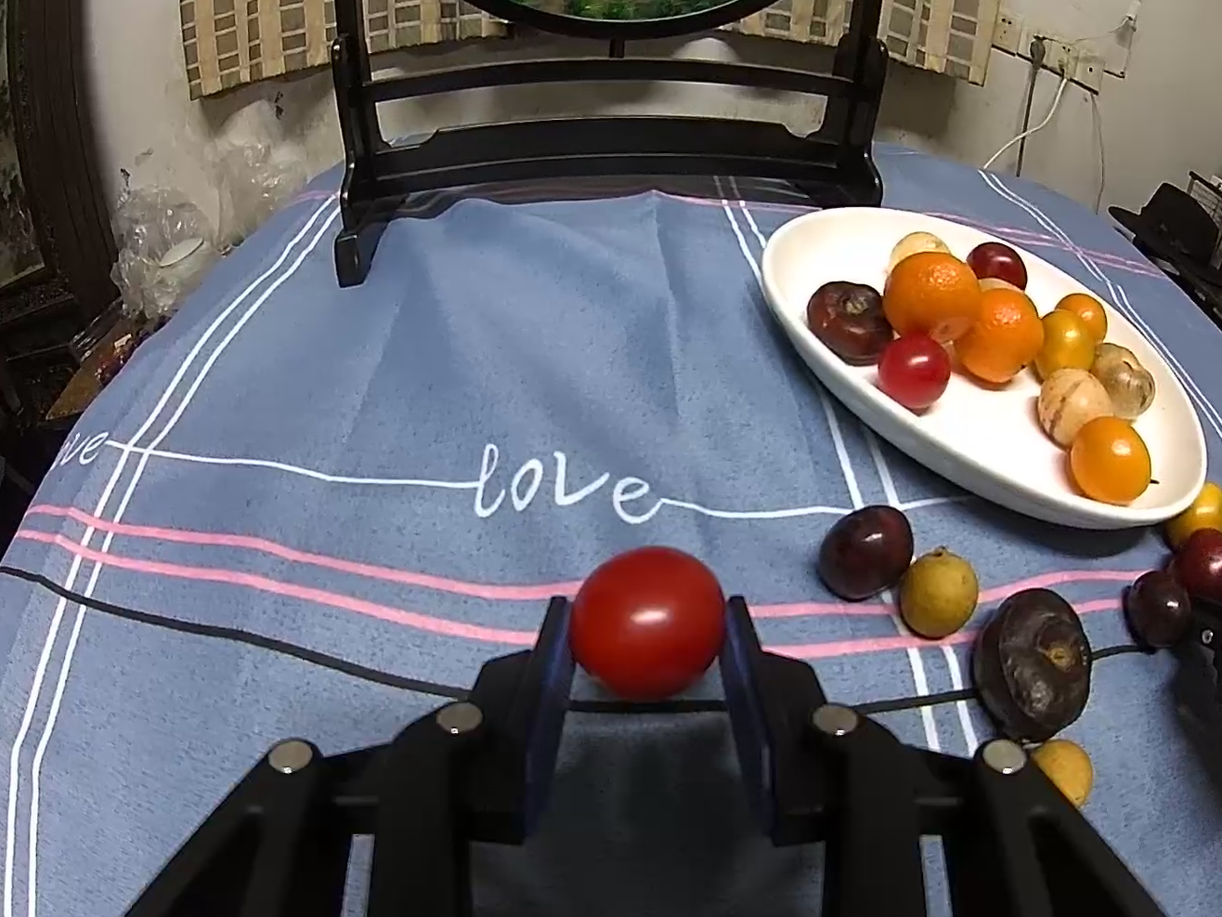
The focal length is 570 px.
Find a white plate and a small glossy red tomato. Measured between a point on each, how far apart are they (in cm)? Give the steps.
White plate: pixel (801, 255), depth ≈ 27.9 cm
Small glossy red tomato: pixel (646, 615), depth ≈ 10.2 cm
Offset across the image ≈ 16.1 cm
Depth offset = 27.9 - 10.2 = 17.7 cm
Total distance = √(offset across the image² + depth offset²) = √(16.1² + 17.7²) = 23.9 cm
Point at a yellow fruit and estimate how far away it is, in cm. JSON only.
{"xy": [1064, 762], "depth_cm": 10.5}
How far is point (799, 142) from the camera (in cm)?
34.9
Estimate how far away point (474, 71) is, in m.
0.283
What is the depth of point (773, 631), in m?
0.160
